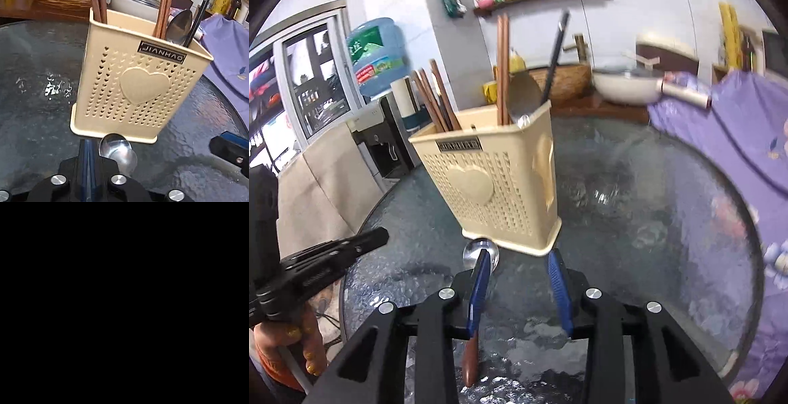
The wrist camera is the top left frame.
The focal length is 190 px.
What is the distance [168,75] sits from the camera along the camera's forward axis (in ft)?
0.65

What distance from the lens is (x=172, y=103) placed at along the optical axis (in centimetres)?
23.0

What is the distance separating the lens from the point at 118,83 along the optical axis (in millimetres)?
197

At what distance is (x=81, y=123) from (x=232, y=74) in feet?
2.56

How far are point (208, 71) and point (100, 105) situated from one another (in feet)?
2.25

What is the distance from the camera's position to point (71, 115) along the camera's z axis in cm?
26.6

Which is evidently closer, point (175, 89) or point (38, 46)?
point (175, 89)

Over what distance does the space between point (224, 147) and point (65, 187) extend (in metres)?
0.15

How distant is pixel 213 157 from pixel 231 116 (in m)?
0.21

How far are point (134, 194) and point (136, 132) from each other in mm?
187

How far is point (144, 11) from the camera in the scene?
71.3 centimetres

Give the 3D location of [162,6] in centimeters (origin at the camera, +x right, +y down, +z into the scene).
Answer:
(5.3, -12.0, 21.4)

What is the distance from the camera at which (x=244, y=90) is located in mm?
691

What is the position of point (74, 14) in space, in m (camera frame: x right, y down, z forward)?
(-0.188, -0.351, 0.668)

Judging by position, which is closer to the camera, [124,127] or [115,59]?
[115,59]

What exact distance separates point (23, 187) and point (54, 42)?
379 millimetres

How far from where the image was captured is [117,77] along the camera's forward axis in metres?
0.19

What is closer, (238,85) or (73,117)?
(73,117)

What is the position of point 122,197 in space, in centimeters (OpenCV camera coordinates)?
(0.1, 4.5, 7.8)

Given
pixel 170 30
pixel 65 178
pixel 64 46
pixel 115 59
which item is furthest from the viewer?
pixel 64 46

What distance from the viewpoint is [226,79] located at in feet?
2.40

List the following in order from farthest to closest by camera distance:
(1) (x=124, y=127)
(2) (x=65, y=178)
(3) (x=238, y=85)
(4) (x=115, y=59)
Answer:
1. (3) (x=238, y=85)
2. (1) (x=124, y=127)
3. (4) (x=115, y=59)
4. (2) (x=65, y=178)

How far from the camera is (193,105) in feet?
1.37
